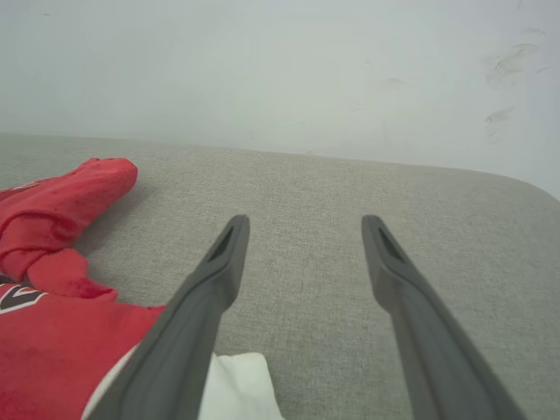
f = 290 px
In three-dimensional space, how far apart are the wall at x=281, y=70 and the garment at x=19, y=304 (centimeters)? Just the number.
49.2
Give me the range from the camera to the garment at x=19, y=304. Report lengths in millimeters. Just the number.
164
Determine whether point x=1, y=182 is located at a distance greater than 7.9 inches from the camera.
Yes.
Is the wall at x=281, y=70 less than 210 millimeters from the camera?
No.
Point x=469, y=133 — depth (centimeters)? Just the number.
51.8
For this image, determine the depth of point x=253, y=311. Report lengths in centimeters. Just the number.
19.9
